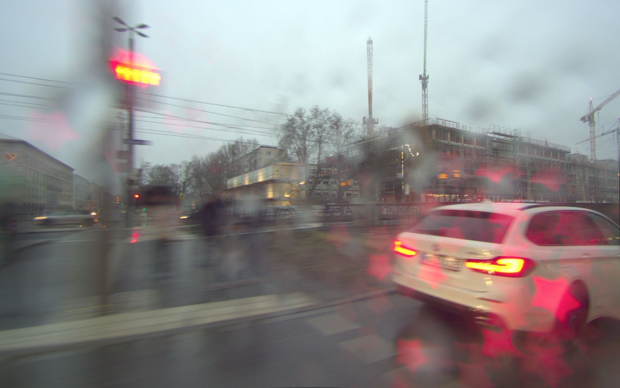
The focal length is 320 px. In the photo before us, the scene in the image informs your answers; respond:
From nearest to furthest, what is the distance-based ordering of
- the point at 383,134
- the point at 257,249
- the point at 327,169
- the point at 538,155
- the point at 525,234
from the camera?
the point at 525,234 → the point at 257,249 → the point at 538,155 → the point at 383,134 → the point at 327,169

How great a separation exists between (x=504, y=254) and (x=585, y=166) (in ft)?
112

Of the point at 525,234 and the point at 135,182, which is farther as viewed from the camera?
the point at 135,182

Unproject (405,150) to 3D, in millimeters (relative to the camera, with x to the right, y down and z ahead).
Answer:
(17972, -8477, 61204)

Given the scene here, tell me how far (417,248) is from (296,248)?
7.15 metres

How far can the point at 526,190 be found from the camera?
2331 cm

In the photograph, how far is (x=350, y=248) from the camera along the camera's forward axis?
30.6 feet

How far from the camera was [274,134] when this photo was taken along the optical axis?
12.9 metres

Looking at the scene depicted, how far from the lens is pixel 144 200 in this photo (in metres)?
6.09

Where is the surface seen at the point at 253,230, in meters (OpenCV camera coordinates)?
(-1.06, 0.59, 5.75)

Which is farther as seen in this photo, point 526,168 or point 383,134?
point 383,134

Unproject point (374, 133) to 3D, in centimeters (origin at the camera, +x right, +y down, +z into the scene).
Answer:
(1212, -1180, 6165)

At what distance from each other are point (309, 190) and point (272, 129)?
185 feet

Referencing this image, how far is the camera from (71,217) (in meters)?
27.1

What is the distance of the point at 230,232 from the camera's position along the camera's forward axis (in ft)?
17.9

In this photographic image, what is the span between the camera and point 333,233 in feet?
37.4

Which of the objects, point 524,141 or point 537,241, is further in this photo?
point 524,141

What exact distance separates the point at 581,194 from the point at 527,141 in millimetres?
10832

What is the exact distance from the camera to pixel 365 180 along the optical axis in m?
62.5

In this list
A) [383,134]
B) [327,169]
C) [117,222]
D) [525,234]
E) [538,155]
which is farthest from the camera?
[327,169]

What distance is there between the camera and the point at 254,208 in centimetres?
589

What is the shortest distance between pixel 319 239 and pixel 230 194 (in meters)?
6.33

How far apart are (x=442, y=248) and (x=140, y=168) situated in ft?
18.2
